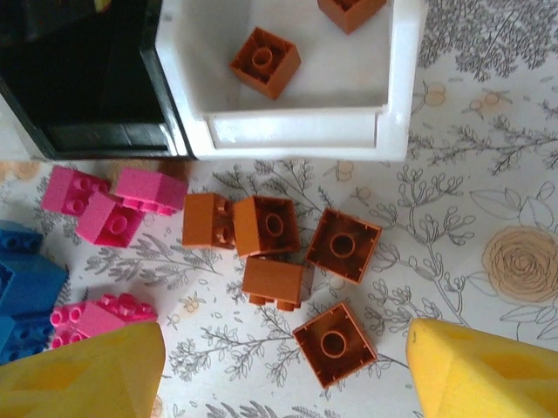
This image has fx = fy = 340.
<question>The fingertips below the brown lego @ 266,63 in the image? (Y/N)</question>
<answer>Y</answer>
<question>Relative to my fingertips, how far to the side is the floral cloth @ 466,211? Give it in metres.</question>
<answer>right by 0.101 metres</answer>
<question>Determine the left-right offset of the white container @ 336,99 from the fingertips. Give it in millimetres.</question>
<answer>right by 35 millimetres</answer>
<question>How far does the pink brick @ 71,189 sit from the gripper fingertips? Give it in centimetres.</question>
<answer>approx. 20.6 centimetres</answer>
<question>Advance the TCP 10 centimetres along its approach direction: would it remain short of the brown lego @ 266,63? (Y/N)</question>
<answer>Y</answer>
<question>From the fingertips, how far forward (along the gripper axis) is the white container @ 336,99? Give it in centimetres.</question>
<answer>approx. 15.7 centimetres</answer>
